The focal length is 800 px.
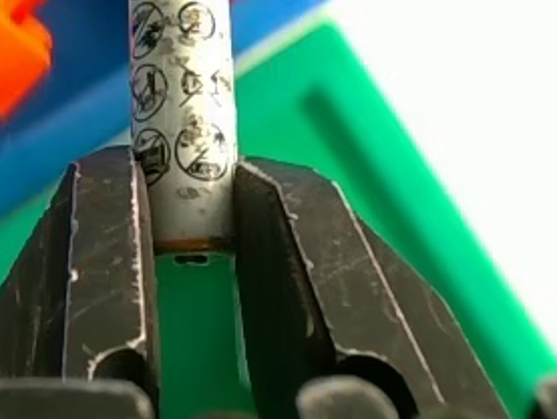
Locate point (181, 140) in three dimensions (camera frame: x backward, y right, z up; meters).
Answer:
(-0.106, -0.013, 0.009)

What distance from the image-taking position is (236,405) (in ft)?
0.61

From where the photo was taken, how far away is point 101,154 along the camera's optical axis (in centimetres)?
9.7

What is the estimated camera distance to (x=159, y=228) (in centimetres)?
10.4

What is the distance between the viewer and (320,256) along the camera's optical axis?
78mm

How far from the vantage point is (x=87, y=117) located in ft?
0.49

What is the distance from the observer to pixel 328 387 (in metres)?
0.06

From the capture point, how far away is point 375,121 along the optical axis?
0.13 metres

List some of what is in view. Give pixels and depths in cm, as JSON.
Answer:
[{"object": "battery", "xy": [179, 69], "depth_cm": 10.8}]

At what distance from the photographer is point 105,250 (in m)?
0.07

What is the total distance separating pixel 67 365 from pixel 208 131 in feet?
0.17

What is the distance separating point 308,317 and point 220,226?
0.04m

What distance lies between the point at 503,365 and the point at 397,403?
0.08 meters

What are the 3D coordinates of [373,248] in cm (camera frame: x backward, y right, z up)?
(-8.1, 0.9, -0.4)
